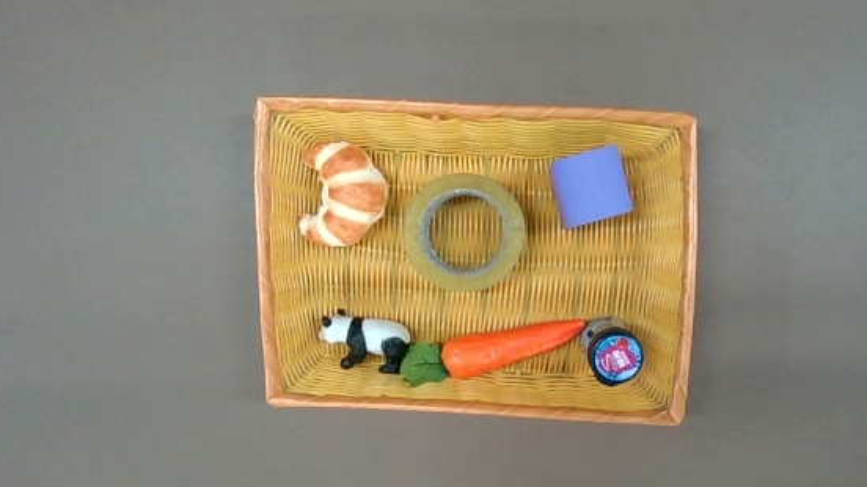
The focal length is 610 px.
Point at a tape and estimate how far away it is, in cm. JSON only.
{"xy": [465, 280], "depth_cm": 57.4}
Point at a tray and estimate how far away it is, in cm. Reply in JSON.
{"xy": [651, 247], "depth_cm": 59.3}
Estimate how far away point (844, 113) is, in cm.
59.4
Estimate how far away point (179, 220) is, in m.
0.62
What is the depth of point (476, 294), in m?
0.62
